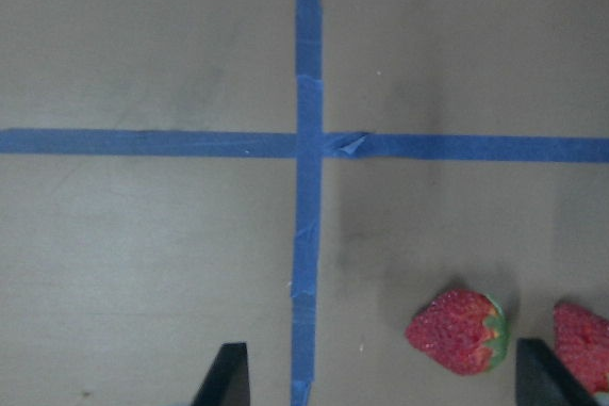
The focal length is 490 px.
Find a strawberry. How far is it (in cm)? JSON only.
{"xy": [460, 329], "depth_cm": 18.4}
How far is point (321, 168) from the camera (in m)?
0.20
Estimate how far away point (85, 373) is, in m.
0.21
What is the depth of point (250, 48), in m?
0.19
